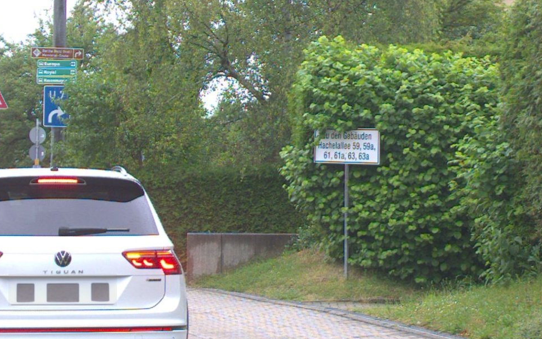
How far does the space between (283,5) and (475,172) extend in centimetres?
1054

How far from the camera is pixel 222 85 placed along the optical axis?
109ft

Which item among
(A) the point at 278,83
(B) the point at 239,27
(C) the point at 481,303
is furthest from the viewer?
(A) the point at 278,83

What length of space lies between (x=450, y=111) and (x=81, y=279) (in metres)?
12.1

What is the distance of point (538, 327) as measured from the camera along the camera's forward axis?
16.0 m

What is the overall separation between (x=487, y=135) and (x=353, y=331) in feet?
16.3

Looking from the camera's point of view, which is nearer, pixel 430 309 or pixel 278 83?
pixel 430 309

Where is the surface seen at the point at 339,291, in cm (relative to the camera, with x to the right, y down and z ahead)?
(87, 153, 2416)

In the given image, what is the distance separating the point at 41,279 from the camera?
479 inches

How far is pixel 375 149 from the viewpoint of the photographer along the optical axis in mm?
24275

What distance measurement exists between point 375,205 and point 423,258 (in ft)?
3.08

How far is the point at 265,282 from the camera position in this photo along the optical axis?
85.4ft

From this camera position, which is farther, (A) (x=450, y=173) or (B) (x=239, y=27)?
(B) (x=239, y=27)

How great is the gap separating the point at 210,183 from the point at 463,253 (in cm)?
980

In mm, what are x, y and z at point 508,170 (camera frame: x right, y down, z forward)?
(2514, 13, 20202)

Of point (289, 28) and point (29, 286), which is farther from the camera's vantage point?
point (289, 28)

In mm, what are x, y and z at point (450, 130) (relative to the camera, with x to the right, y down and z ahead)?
(2235, -479, 23765)

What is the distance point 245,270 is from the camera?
90.7 ft

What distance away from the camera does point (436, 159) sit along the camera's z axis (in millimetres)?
23791

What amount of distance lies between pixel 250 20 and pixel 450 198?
8.41 metres

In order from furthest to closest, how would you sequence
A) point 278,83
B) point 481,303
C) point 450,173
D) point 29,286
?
point 278,83
point 450,173
point 481,303
point 29,286

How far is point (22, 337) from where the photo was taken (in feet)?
39.6

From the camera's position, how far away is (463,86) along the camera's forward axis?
79.0 ft
